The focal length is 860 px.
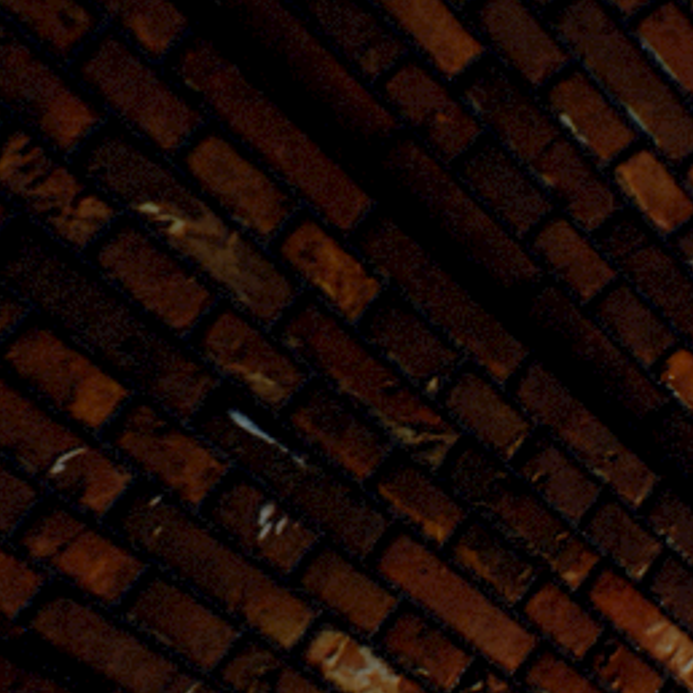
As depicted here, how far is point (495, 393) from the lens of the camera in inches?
55.6

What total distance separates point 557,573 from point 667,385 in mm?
424

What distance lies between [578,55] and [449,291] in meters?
0.46

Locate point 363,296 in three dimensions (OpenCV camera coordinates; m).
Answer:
(0.04, -0.07, 1.37)

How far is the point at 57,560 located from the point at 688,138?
1.22 metres

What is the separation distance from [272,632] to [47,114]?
2.65 feet

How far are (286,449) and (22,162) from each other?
53 centimetres

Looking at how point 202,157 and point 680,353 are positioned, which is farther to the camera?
point 680,353

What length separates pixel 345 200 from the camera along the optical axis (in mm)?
1359

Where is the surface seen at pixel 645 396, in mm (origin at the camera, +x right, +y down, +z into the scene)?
(574, 97, 1564)

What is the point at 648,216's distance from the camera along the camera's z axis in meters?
1.50

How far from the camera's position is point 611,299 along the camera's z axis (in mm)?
1530

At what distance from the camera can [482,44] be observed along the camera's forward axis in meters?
1.44

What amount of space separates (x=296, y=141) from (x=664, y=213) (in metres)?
0.66

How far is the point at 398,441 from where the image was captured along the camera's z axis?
138cm

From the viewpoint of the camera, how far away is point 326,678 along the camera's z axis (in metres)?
1.35

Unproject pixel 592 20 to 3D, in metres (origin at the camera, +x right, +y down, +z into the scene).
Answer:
(0.41, -0.53, 1.43)

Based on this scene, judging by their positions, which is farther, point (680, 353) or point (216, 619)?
point (680, 353)

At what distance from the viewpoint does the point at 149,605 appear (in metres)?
1.30

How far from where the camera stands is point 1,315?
126 centimetres
